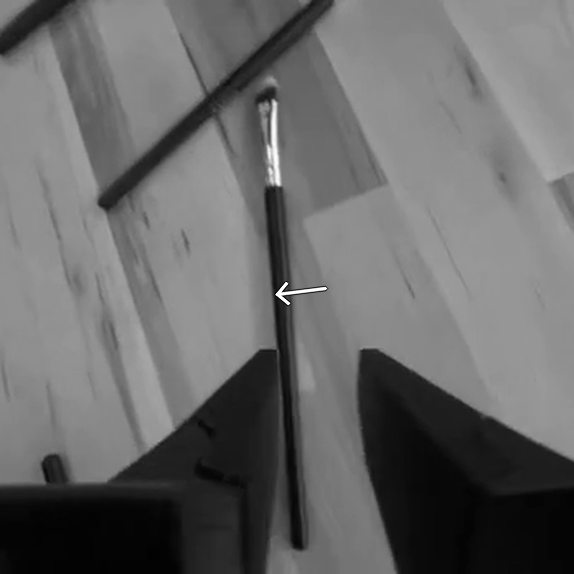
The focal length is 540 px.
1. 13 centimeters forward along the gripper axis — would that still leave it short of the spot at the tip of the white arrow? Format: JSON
{"result": false}
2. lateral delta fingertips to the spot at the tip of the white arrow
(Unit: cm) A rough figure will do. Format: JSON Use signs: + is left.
{"left_cm": 1}
